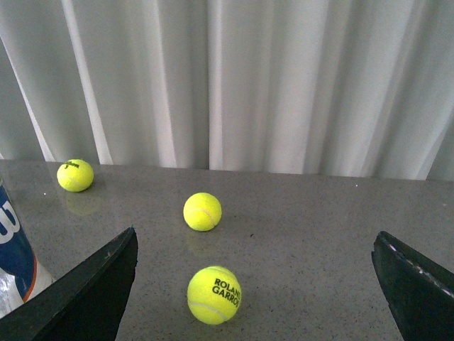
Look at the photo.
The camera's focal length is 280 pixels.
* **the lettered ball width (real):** 0.07 m
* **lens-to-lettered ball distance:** 0.33 m
